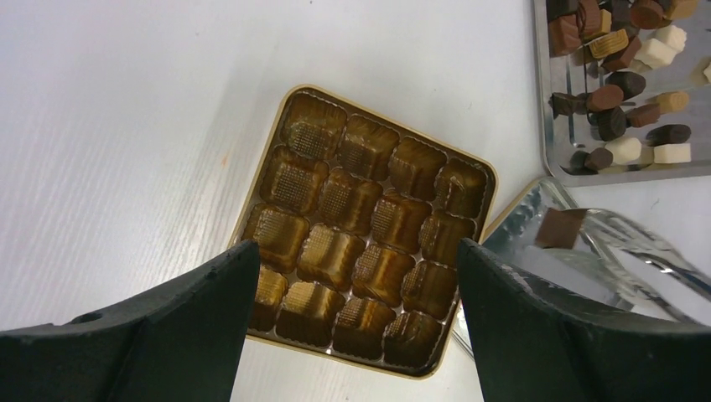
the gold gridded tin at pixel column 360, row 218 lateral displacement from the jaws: 0.1 in to the right
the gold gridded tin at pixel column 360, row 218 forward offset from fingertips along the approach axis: 4.1 in
